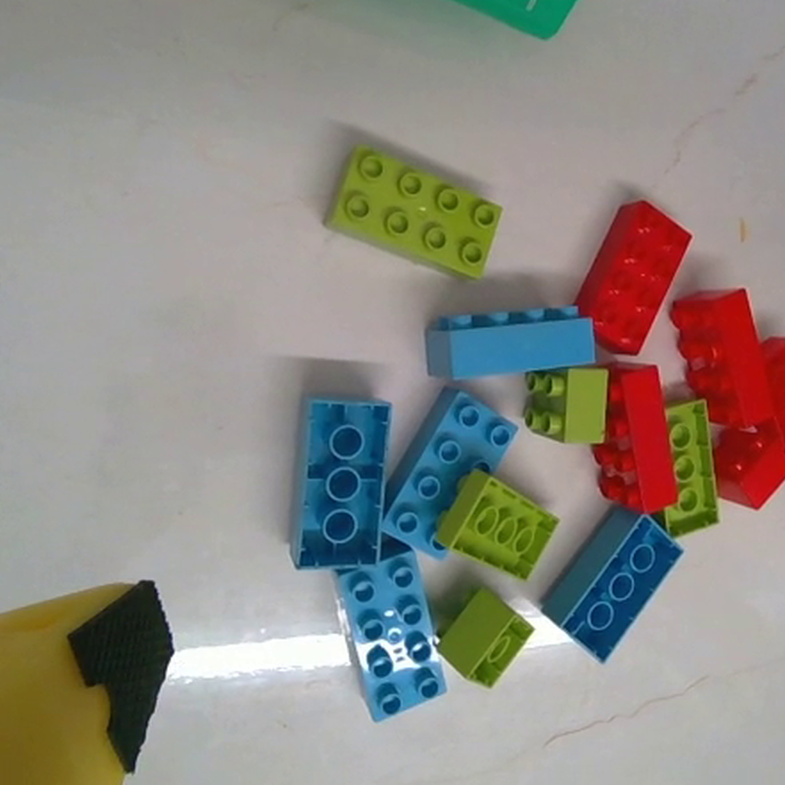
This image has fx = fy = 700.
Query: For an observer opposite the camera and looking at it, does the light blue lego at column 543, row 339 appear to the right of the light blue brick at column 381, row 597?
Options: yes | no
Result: no
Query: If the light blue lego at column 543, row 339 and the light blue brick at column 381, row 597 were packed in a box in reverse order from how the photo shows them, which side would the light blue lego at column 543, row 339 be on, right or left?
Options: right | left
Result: left
